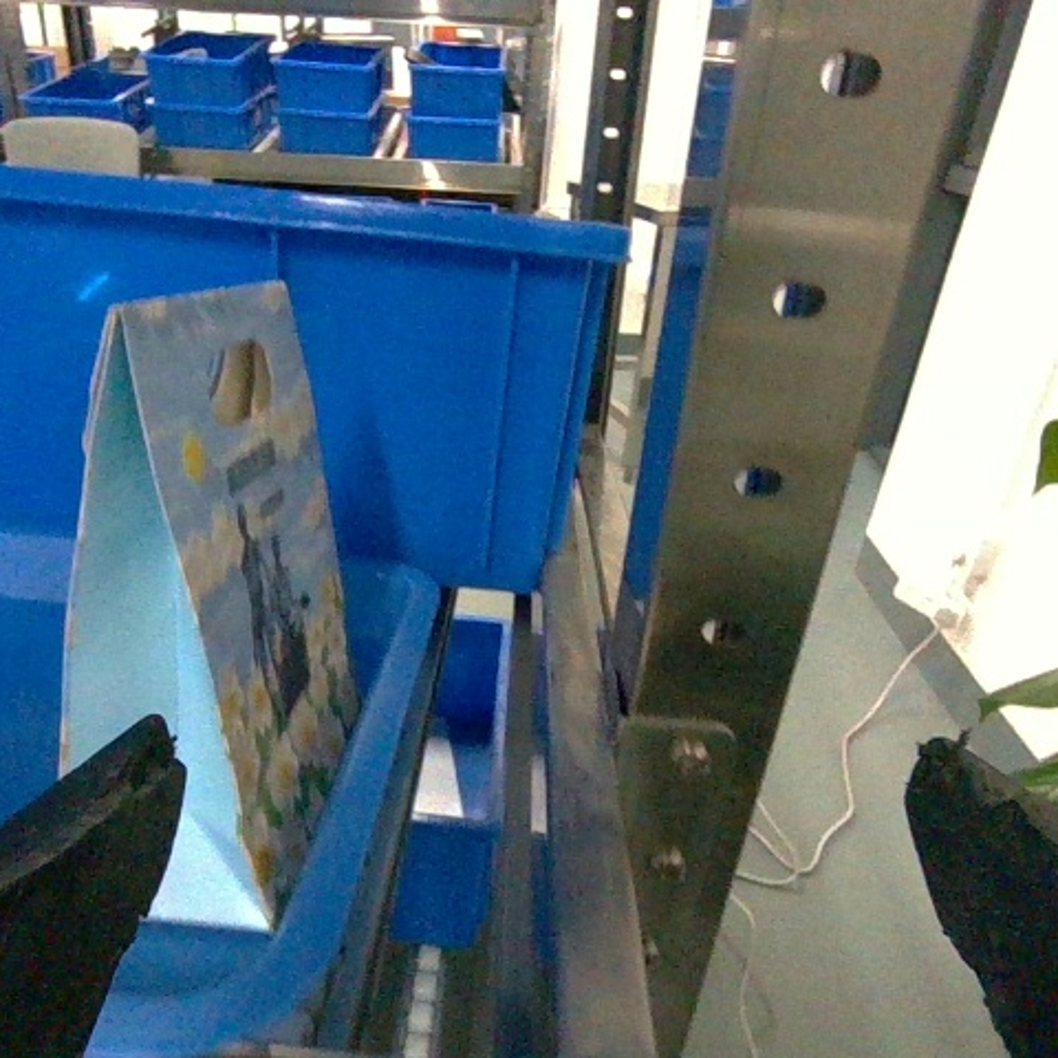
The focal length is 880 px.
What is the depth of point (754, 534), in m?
0.247
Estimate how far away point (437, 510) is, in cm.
40.2
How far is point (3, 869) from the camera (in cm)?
7.3
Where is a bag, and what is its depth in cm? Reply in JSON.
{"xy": [212, 598], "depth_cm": 21.0}
